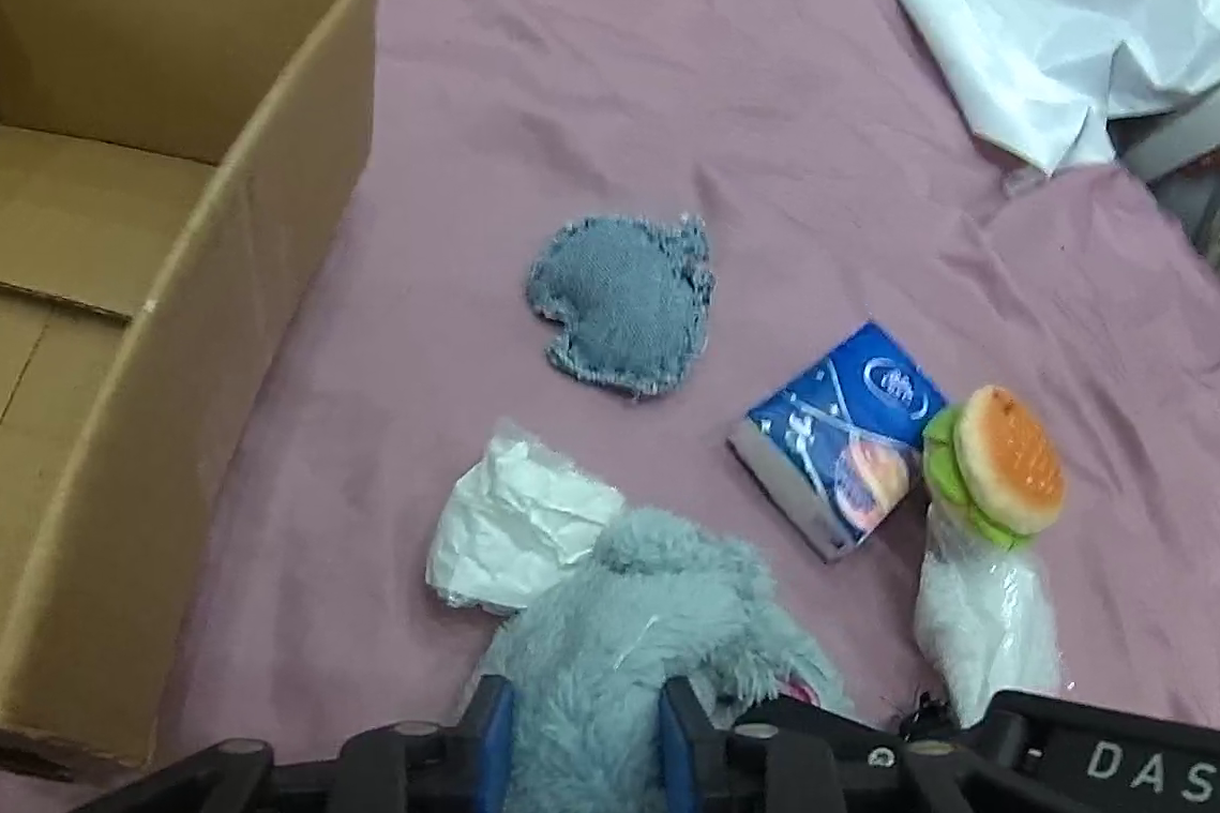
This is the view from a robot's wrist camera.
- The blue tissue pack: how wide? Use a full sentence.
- From the image, the width of the blue tissue pack is estimated at 0.050 meters.
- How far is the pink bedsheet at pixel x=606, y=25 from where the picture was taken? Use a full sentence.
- In camera coordinates, the pink bedsheet has a depth of 0.324 meters.
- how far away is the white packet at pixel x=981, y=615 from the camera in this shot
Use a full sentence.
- The white packet at pixel x=981, y=615 appears at a camera distance of 0.212 meters.
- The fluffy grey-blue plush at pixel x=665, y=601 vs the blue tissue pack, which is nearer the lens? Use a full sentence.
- From the camera's viewpoint, the closer of the fluffy grey-blue plush at pixel x=665, y=601 and the blue tissue pack is the fluffy grey-blue plush.
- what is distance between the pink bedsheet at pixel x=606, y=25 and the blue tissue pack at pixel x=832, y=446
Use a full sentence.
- The distance of the pink bedsheet at pixel x=606, y=25 from the blue tissue pack at pixel x=832, y=446 is about 0.233 meters.
